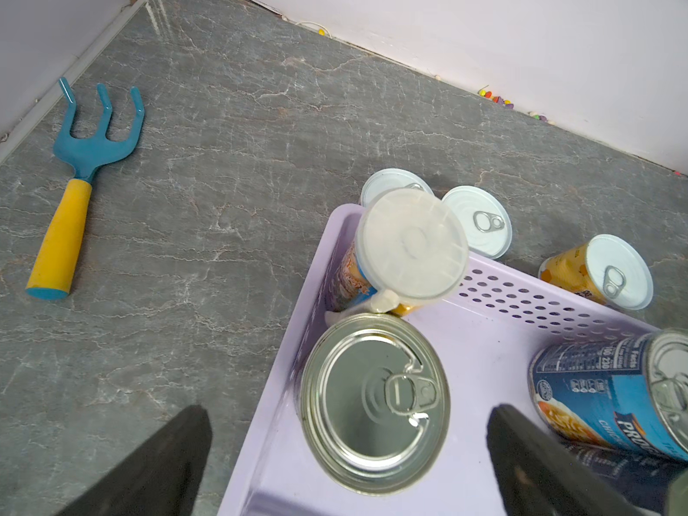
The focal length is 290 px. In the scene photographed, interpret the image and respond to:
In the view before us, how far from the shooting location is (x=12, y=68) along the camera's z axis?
32.3 centimetres

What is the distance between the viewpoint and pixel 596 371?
0.24m

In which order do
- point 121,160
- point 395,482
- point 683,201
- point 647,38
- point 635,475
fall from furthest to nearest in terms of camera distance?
point 683,201 > point 647,38 > point 121,160 > point 635,475 > point 395,482

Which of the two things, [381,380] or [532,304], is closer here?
[381,380]

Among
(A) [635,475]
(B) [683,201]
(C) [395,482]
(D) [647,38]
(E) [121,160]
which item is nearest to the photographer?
(C) [395,482]

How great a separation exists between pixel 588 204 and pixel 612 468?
31.2 cm

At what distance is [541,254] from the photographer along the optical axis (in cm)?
35.9

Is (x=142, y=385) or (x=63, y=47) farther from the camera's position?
(x=63, y=47)

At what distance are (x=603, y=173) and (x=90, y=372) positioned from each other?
0.65 m

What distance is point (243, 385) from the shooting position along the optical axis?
0.25 meters

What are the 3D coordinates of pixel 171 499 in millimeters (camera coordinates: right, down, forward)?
(-49, 64, 84)

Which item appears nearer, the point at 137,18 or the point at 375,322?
the point at 375,322

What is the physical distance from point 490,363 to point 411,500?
13.7 cm

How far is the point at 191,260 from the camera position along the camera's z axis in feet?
0.92

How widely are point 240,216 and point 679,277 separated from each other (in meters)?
0.56

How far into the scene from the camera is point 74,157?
284 millimetres

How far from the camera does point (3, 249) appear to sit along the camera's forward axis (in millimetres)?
254

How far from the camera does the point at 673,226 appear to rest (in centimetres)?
42.0

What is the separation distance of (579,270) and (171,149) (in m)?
0.44

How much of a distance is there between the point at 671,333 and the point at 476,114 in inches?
12.91

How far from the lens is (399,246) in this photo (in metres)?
0.16

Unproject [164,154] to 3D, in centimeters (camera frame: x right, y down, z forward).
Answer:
(-19.2, -10.4, 31.2)

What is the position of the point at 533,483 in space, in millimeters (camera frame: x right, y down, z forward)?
(45, 50, 71)
